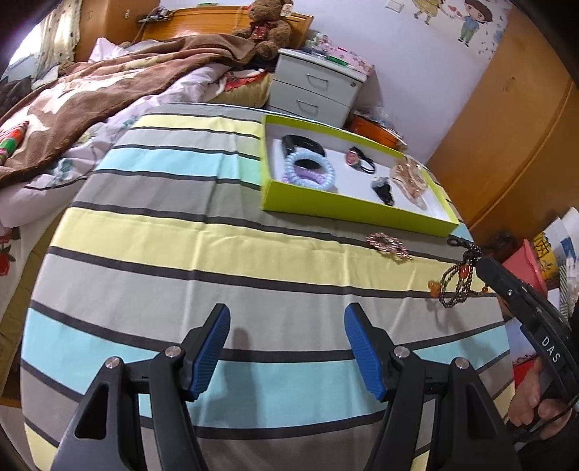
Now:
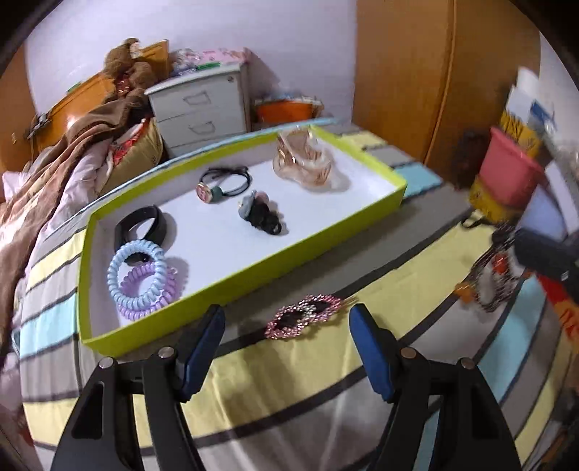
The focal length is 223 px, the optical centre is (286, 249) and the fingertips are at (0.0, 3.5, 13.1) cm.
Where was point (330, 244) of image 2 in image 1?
[407, 227]
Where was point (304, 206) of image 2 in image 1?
[403, 202]
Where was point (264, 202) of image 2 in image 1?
[389, 186]
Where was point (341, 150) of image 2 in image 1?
[431, 187]
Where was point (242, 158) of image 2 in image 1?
[375, 155]
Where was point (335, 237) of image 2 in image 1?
[411, 226]
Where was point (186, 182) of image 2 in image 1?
[339, 144]
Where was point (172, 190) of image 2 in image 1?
[328, 142]
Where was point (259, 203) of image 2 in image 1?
[387, 185]
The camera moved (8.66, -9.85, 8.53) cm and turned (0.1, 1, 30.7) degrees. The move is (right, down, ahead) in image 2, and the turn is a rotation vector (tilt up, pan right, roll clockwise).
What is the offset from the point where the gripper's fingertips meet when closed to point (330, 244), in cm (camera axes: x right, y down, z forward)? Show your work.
In image 1: (407, 227)
Lens distortion: too large to triangulate
Estimated depth: about 15.7 cm
Right of the camera = (x - centre x) * depth / focal length = (330 - 286) * 15.7 / 223 = 3.1 cm
Down from the camera = (y - centre y) * depth / focal length = (244 - 249) * 15.7 / 223 = -0.4 cm
From the fingertips = (right, down, depth) - fingertips = (3.1, -0.4, 15.7) - (0.0, 3.5, 13.1) = (3.1, -3.9, 2.6) cm
Would the fingertips close on that exact spot? no
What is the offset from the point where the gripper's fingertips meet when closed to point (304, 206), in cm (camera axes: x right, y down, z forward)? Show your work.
In image 1: (403, 202)
Lens distortion: too large to triangulate
Estimated depth: about 19.5 cm
Right of the camera = (x - centre x) * depth / focal length = (304 - 286) * 19.5 / 223 = 1.6 cm
Down from the camera = (y - centre y) * depth / focal length = (206 - 249) * 19.5 / 223 = -3.8 cm
From the fingertips = (right, down, depth) - fingertips = (1.6, -3.8, 19.5) - (0.0, 3.5, 13.1) = (1.6, -7.3, 6.4) cm
Would the fingertips close on that exact spot? no
